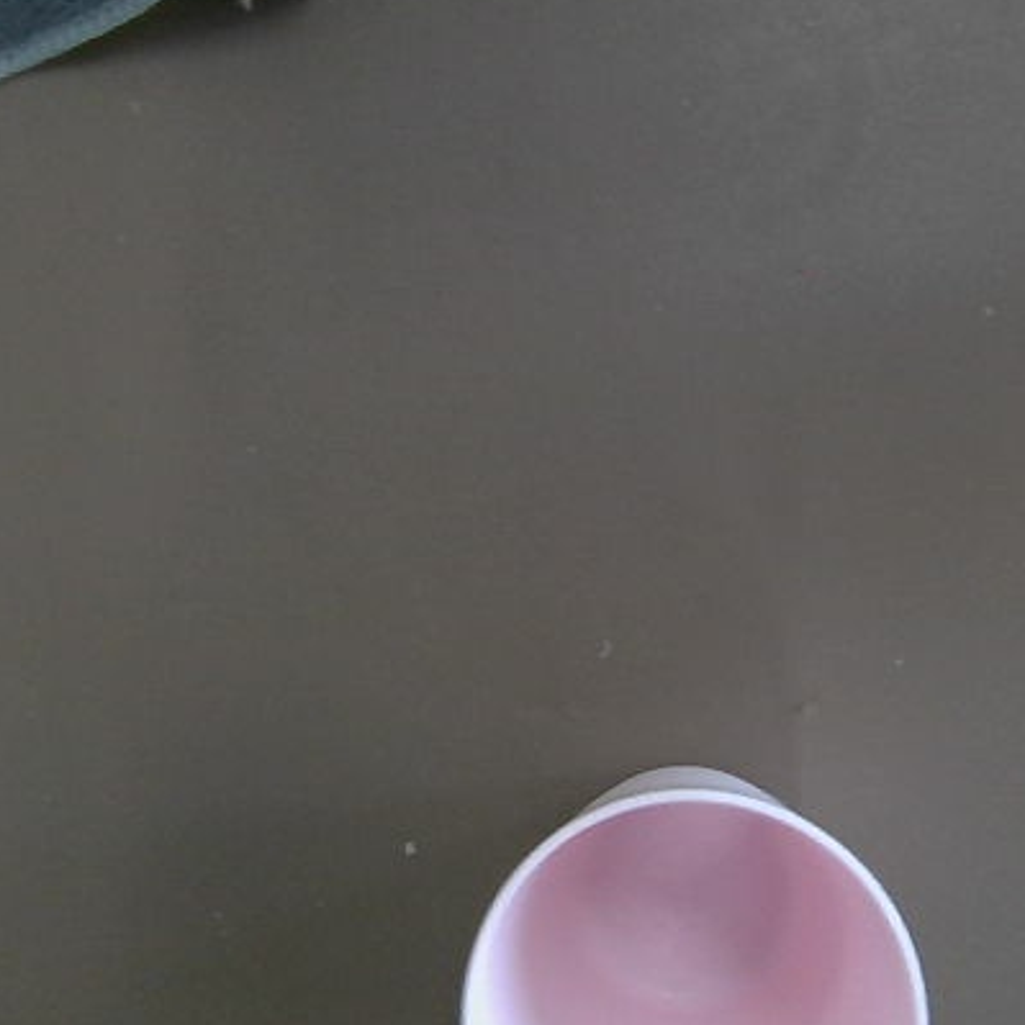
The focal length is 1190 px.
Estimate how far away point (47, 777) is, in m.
0.29
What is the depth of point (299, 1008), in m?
0.28
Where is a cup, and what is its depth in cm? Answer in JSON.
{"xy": [689, 967], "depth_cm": 27.6}
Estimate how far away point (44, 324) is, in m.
0.29
